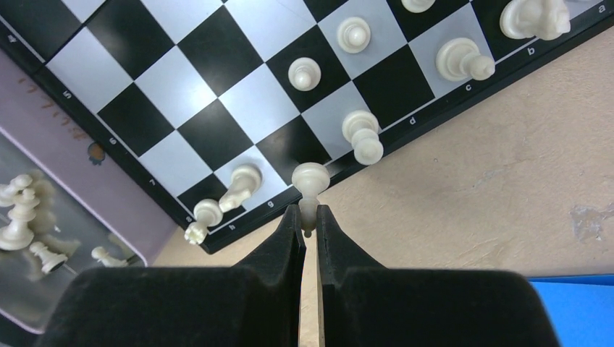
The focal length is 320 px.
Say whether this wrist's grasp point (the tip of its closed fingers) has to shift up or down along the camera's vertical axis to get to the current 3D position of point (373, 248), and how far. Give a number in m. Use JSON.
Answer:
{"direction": "down", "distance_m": 0.035}

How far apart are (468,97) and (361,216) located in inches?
3.88

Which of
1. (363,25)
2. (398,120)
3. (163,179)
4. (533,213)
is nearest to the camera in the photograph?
(363,25)

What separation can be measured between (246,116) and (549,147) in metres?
0.18

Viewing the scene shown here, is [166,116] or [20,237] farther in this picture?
[20,237]

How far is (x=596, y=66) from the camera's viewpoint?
0.549 ft

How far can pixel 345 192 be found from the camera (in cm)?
20.7

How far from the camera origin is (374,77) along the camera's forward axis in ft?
0.52

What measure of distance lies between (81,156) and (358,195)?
0.532 feet

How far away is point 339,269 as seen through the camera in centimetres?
7.5

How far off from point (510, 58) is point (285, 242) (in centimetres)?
14.2

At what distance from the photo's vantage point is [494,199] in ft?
0.67

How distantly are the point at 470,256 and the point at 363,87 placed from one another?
152 millimetres

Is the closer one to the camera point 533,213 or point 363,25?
point 363,25

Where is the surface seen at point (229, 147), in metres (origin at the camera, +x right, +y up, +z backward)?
(-0.047, 0.018, -0.178)

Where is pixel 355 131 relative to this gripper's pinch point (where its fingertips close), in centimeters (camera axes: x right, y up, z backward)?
(2.3, 3.9, -0.9)

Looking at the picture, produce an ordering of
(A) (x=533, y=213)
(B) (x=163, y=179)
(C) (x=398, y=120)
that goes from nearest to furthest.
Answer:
(C) (x=398, y=120)
(B) (x=163, y=179)
(A) (x=533, y=213)

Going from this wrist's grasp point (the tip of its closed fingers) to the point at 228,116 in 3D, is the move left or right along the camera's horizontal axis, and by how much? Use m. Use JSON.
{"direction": "left", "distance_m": 0.044}

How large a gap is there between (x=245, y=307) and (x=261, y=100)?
0.475ft

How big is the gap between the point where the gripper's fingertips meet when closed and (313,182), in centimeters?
1.5

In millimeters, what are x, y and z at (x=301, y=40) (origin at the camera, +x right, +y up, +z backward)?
(-5, 67, -151)

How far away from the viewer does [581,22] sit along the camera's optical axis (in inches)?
5.67

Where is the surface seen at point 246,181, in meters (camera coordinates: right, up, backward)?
(-0.037, -0.002, -0.175)

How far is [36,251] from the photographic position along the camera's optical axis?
22.5 centimetres

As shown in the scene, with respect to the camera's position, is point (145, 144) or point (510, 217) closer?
point (145, 144)

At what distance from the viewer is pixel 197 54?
156 mm

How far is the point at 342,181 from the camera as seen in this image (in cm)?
20.3
